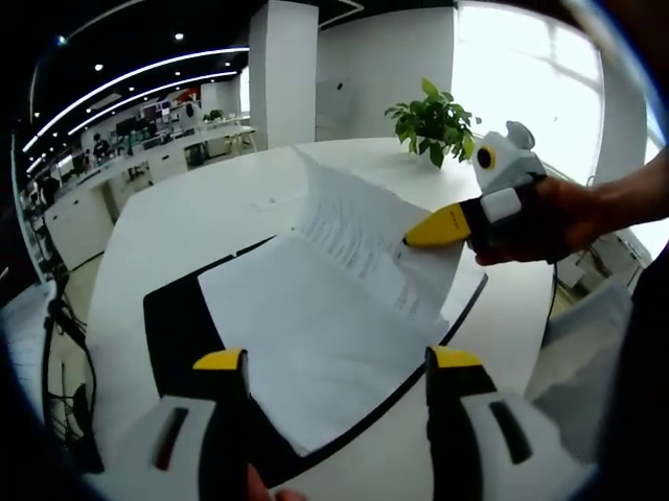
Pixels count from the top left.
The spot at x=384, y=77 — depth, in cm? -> about 215.6 cm
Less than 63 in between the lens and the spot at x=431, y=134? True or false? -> true
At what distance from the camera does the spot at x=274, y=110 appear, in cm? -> about 225.0 cm
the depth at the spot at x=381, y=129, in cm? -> about 259.4 cm
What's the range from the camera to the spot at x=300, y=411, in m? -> about 0.165 m
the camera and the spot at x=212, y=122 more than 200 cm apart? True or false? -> true
